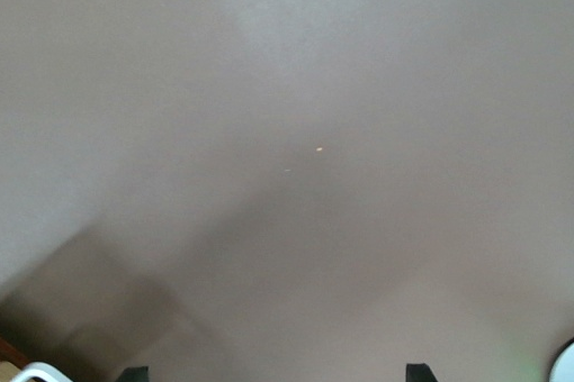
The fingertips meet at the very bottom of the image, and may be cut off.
**Question:** What is the Euclidean distance from the gripper fingertips to the white U-shaped bar handle? Report lengths in mm.
**Answer:** About 369 millimetres.

